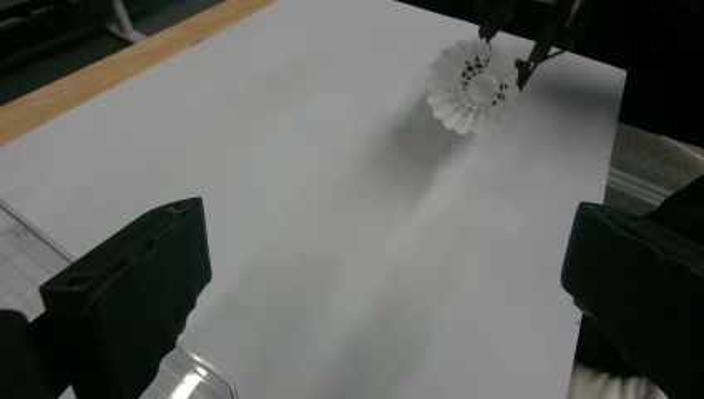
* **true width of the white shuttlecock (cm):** 7.1
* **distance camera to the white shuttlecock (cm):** 30.1
